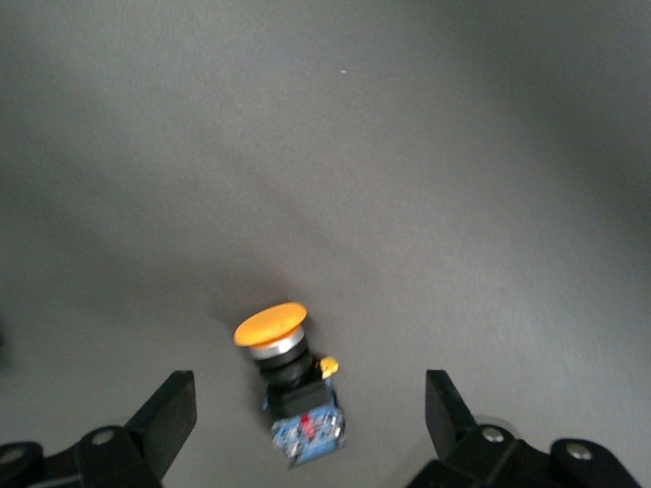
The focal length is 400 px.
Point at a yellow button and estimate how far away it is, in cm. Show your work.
Location: (277, 322)
Edge pixels: (234, 339), (306, 311)
Size in pixels = sqrt((306 - 234)^2 + (339 - 311)^2) = 77 px
Real size ≈ 3.9 cm
Depth = focal length * real size / size in pixels = 400 * 3.9 / 77 = 20.3 cm
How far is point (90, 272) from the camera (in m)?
0.212
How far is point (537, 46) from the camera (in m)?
0.232
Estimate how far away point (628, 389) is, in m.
0.252
